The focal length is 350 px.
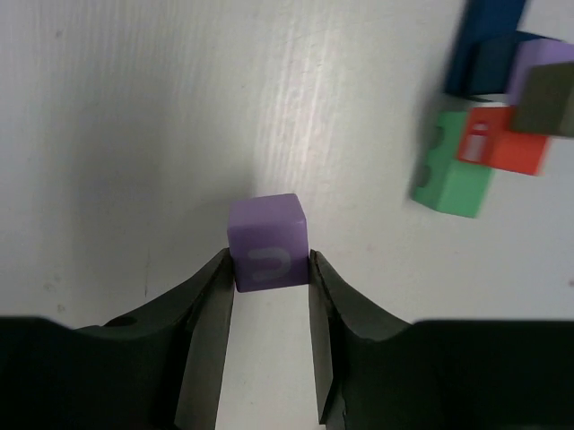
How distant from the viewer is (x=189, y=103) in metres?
0.197

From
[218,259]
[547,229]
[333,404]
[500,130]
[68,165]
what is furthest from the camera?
[547,229]

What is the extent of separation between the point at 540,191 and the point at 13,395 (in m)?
0.304

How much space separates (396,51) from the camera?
0.207 meters

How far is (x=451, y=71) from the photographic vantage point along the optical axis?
8.20 inches

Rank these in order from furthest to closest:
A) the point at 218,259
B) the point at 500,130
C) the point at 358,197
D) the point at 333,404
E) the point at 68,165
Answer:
the point at 358,197 > the point at 68,165 > the point at 500,130 > the point at 218,259 > the point at 333,404

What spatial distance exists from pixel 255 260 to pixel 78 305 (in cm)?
15.3

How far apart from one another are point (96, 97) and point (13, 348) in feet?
0.626

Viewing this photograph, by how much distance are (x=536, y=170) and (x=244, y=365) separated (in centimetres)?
21.8

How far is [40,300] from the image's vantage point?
0.215 meters

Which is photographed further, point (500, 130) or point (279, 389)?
point (279, 389)

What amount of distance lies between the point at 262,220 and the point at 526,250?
233mm

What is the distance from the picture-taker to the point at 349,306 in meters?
0.087

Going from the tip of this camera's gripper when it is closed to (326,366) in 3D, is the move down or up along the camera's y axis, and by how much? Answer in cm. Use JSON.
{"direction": "down", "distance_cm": 1.9}

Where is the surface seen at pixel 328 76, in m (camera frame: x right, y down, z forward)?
(0.024, -0.084, 0.205)

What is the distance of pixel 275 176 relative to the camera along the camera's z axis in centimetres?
21.7

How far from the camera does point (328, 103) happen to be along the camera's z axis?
209mm

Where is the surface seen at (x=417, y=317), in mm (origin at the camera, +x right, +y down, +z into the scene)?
(99, 74, 265)

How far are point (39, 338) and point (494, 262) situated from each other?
29.1 cm

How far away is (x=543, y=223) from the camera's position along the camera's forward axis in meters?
0.259

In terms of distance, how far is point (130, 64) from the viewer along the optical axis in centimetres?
18.7

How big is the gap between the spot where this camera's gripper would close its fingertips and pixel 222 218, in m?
0.079

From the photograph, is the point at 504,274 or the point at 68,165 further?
the point at 504,274

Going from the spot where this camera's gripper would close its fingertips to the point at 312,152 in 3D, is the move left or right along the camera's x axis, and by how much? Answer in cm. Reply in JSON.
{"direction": "right", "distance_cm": 2.2}

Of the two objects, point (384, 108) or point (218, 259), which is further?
point (384, 108)

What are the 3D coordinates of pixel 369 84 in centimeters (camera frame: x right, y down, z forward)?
(4.9, -8.2, 21.0)

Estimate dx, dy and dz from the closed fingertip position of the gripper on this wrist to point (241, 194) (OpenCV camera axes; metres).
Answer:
(-0.022, -0.032, 0.067)
